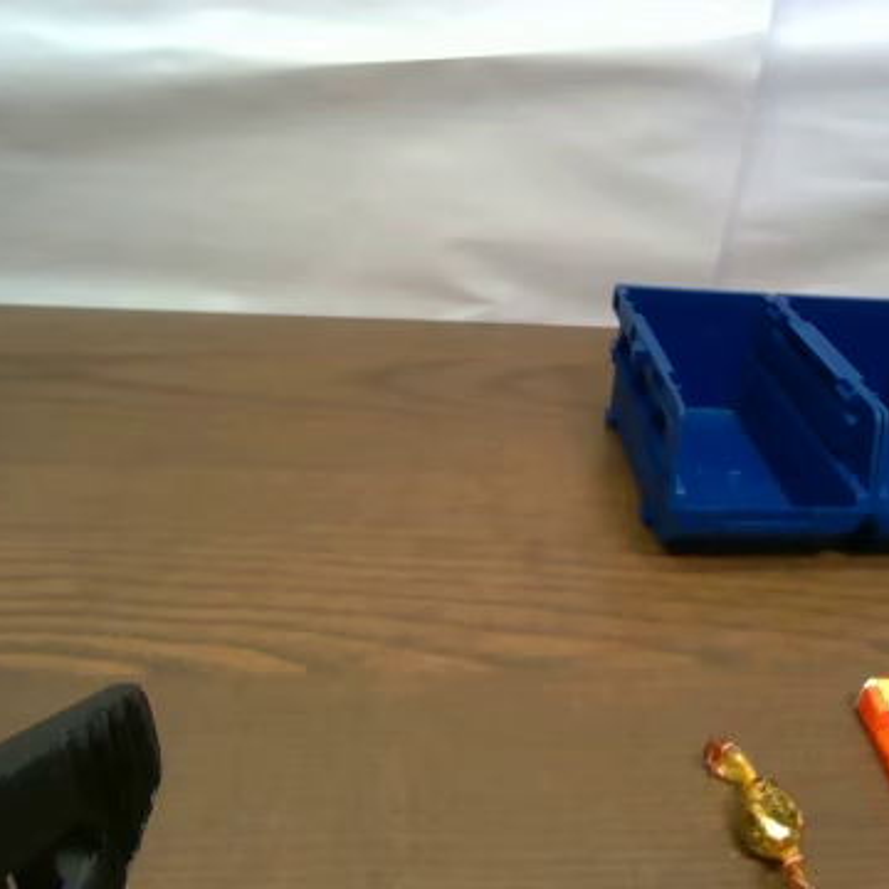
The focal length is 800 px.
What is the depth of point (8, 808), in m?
0.08
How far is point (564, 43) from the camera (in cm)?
50.8
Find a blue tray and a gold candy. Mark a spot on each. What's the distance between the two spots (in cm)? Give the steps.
Blue tray: pixel (826, 418), depth ≈ 39.9 cm
Gold candy: pixel (771, 826), depth ≈ 26.1 cm
Difference in the image plane ≈ 15.5 cm
Depth difference = 39.9 − 26.1 = 13.8 cm
Straight-line distance = √(difference in the image plane² + depth difference²) = √(15.5² + 13.8²) = 20.8 cm
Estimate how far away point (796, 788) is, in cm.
28.5
